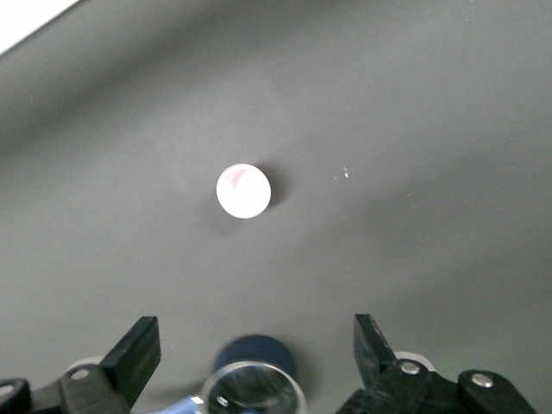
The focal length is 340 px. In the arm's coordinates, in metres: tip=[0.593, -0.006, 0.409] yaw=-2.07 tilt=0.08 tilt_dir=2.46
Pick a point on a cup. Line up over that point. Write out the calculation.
Cup: at (243, 191)
Going straight down, the gripper lands at: (276, 207)
Error right in the picture ~ -0.050 m
Error up in the picture ~ 0.031 m
Picture right, in the arm's axes = (cos(yaw), sin(yaw)) = (cos(-2.07), sin(-2.07)) = (-0.479, -0.878)
Picture up, in the arm's axes = (-sin(yaw), cos(yaw)) = (0.878, -0.479)
Move = error right * picture right + error up * picture up = -0.050 * (-0.479, -0.878) + 0.031 * (0.878, -0.479) = (0.051, 0.029) m
Goal = tip + move = (0.593, -0.006) + (0.051, 0.029) = (0.644, 0.023) m
Distance to move = sqrt(0.051**2 + 0.029**2) = 0.059 m
Lined up before moving (within 0.02 m)? 0.059 >= 0.02, so no
